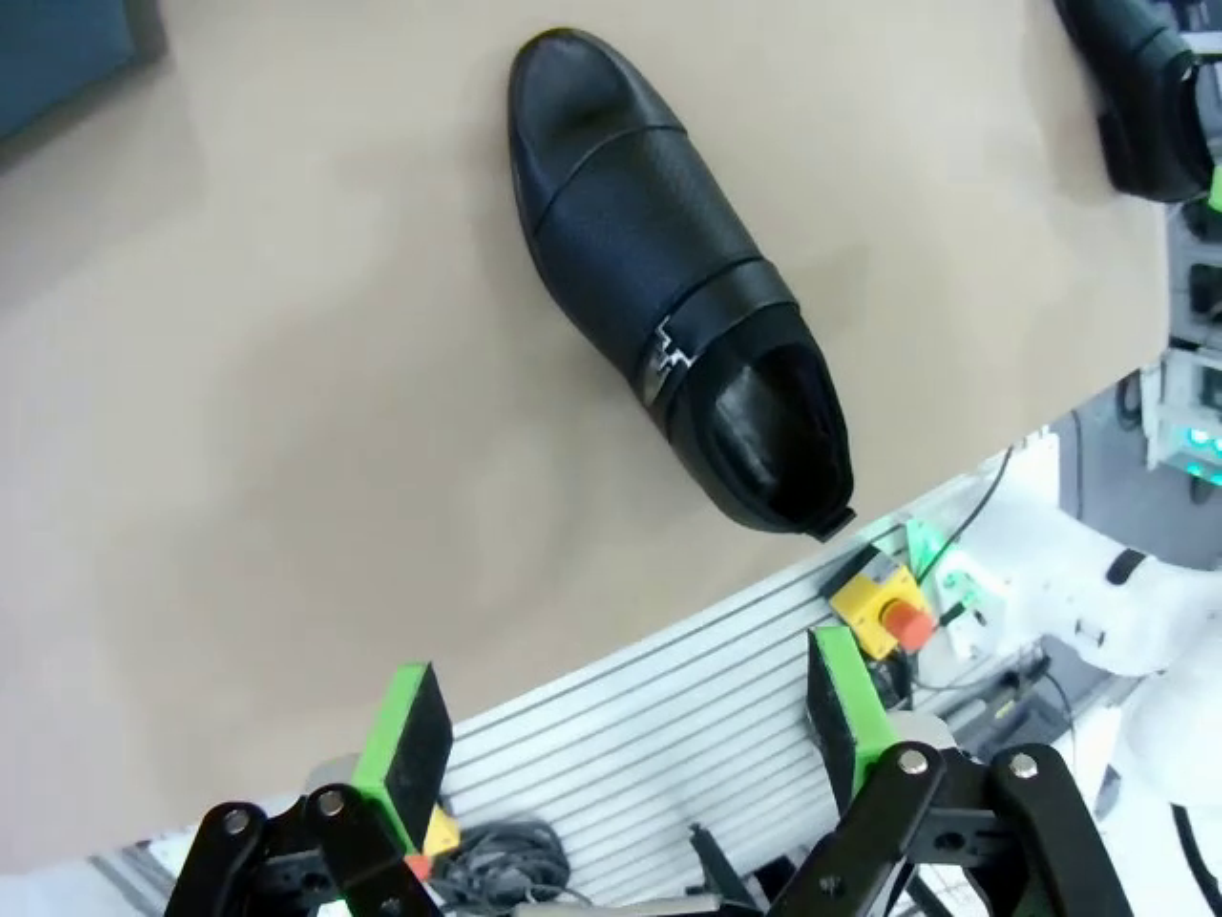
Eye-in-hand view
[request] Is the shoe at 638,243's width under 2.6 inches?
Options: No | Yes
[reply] No
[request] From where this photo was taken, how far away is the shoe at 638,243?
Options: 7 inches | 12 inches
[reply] 12 inches
